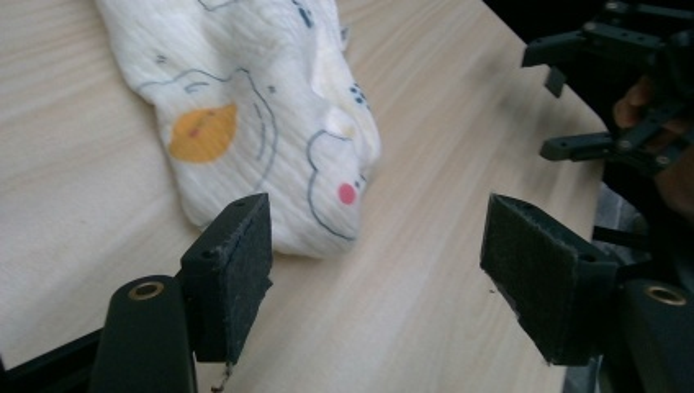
Depth to the cloth at pixel (261, 121), please. Answer in a sentence.
In this image, the depth of the cloth at pixel (261, 121) is roughly 142 mm.
Check whether the distance from the camera to the point at (318, 374) is below 300 mm. Answer yes or no.
yes
Which has the larger distance to the camera, the point at (601, 143) or the point at (103, 118)? Answer in a sentence.
Of the point at (601, 143) and the point at (103, 118), the one sitting further away is the point at (601, 143).
how far the cloth at pixel (261, 121) from the point at (103, 118)
Answer in a sentence.
The distance of the cloth at pixel (261, 121) from the point at (103, 118) is about 74 mm.
Of the two, the point at (297, 69) and the point at (410, 66), which is closest to the camera? Answer in a sentence.
Depth-wise, of the point at (297, 69) and the point at (410, 66), the nearer is the point at (297, 69).
Tell me the distance from the camera to the point at (333, 164). Answer in a sentence.
From the lens, the point at (333, 164) is about 147 mm away.
